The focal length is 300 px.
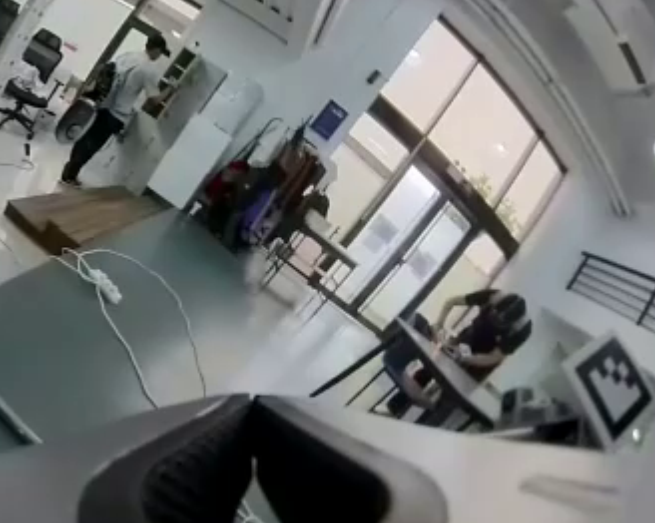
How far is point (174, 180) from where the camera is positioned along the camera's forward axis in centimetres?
308.3

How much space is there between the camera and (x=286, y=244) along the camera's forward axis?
3947 millimetres

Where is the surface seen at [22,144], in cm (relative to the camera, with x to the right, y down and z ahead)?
(-306.0, -123.5, 196.5)

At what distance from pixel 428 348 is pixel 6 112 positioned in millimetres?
4552

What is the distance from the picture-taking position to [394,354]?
226.6 centimetres

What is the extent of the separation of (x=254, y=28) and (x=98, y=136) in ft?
8.335

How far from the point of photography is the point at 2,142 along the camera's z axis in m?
1.694

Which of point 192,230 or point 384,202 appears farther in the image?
point 384,202

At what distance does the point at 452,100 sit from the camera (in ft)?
15.158

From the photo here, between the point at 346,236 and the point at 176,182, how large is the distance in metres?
2.653

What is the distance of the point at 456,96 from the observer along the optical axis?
4.621m

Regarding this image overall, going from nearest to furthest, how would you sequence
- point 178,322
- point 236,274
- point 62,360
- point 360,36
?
point 62,360, point 178,322, point 236,274, point 360,36

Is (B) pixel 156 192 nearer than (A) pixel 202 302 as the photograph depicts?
No

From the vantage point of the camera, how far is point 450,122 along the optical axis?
15.440 ft

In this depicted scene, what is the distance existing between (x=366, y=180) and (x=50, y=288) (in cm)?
433.2

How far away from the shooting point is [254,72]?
11.291ft

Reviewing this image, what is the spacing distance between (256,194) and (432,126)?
3.121 meters

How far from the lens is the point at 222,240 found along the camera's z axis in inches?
131.57

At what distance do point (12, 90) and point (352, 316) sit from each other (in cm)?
564.5

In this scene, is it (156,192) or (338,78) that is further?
(338,78)

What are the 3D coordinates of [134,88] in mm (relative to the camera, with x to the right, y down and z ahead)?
(-1742, -1675, 2210)

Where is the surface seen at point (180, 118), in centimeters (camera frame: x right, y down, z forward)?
(-163.5, -168.8, 299.8)

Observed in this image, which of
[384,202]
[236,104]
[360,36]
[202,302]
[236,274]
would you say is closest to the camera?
[202,302]
